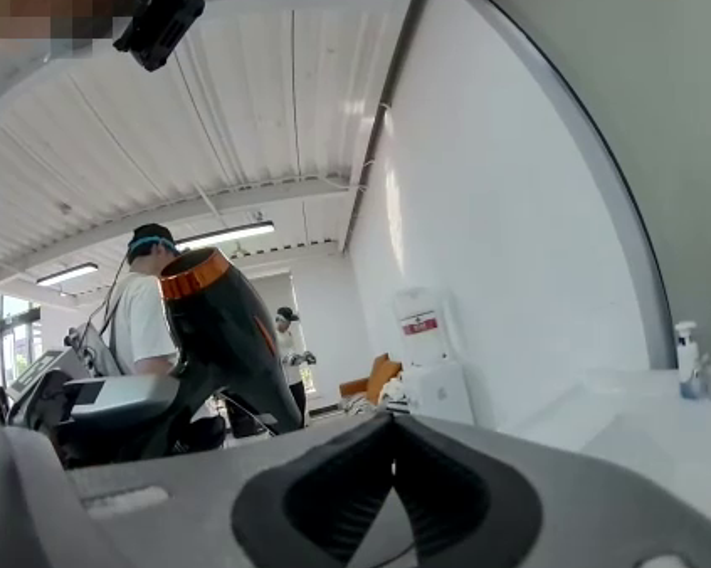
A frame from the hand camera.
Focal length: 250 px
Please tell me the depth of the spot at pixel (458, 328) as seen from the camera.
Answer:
136.6 centimetres.
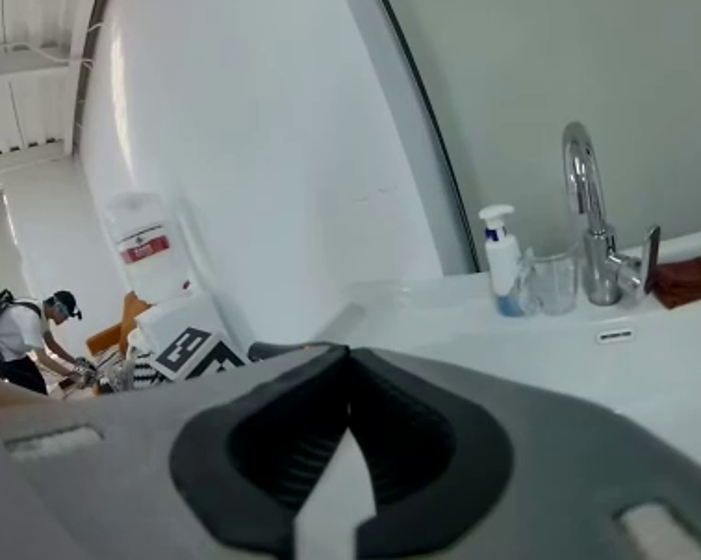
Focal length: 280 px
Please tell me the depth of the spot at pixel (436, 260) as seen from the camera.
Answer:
52.2 centimetres.
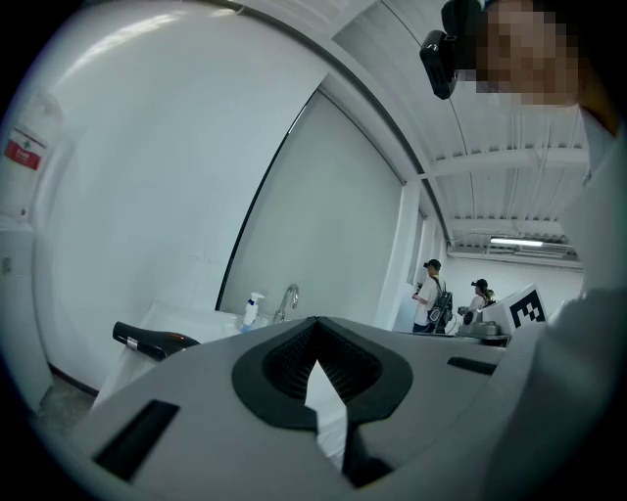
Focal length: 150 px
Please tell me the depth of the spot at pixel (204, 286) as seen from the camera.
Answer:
49.5 centimetres.
